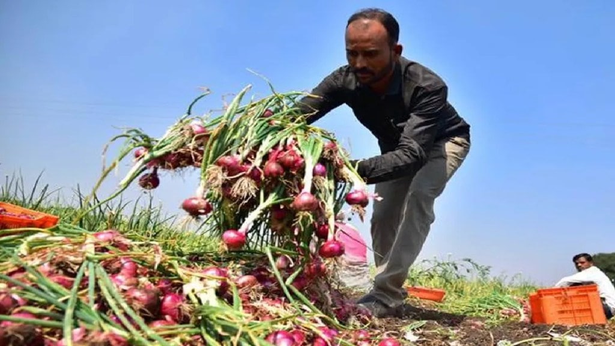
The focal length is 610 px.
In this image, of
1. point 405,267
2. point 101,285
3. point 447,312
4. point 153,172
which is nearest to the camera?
point 101,285

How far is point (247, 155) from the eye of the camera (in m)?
2.37

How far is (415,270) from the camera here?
671 cm

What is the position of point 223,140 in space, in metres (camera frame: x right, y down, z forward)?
(-0.33, -0.13, 2.39)

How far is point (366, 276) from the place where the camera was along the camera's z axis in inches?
227

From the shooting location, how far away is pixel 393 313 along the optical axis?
3.57 metres

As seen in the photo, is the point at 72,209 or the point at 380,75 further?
the point at 72,209

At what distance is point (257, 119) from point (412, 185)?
139 centimetres

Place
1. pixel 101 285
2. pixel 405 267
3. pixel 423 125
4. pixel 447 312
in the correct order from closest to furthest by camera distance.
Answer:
1. pixel 101 285
2. pixel 423 125
3. pixel 405 267
4. pixel 447 312

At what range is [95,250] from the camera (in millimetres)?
1757

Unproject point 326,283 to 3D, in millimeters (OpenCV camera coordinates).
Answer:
(76, 443, 2463)

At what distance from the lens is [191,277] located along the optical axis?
1833 mm

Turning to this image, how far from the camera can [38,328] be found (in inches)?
54.7

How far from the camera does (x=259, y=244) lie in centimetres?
258

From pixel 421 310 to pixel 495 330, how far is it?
2.87 feet

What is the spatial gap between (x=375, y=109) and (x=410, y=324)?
3.80ft

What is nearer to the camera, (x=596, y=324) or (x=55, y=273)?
(x=55, y=273)

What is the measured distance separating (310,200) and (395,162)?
67cm

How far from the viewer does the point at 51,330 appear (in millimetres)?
1413

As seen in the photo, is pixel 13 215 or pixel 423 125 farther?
pixel 423 125

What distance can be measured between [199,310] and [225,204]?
79 cm

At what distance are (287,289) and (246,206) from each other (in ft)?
1.36

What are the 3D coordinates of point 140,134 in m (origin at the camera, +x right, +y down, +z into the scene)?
(-0.63, -0.15, 2.32)
